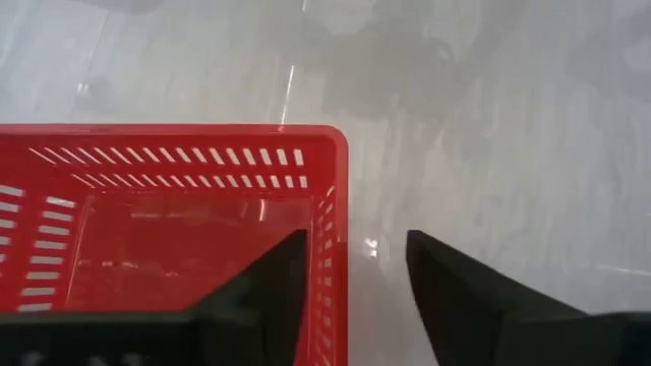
How far is the surface at (61, 226) from where the picture was taken, in metres?
Answer: ~0.166 meters
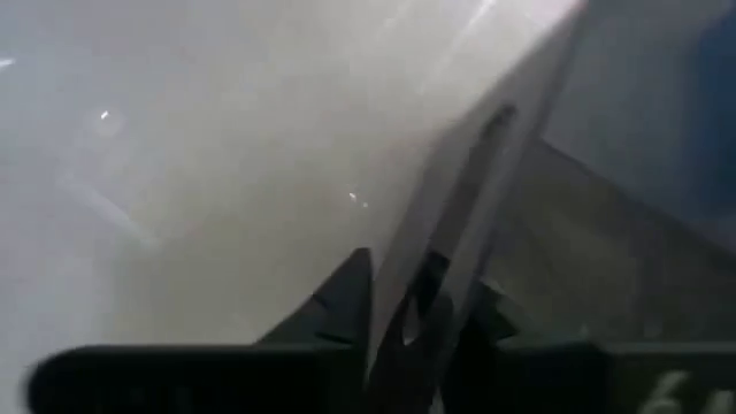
How far is the surface at (510, 254) from where the picture was taken, in metres?
Answer: ~0.136 meters
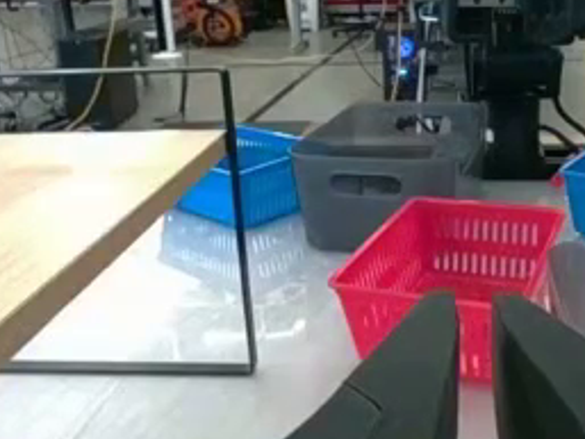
How far is the surface at (574, 360) from where the picture was taken, in metres?
Answer: ~0.077 meters
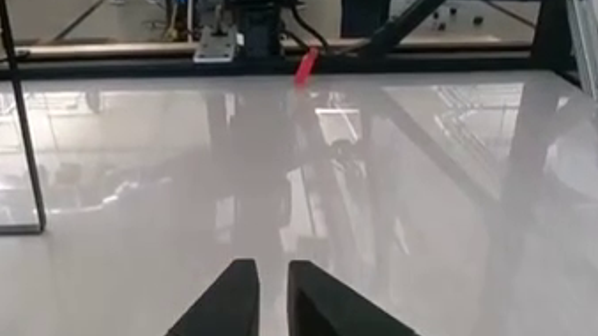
How far is the surface at (326, 188) from where the picture was taken, in metres?
Answer: ~0.453 meters
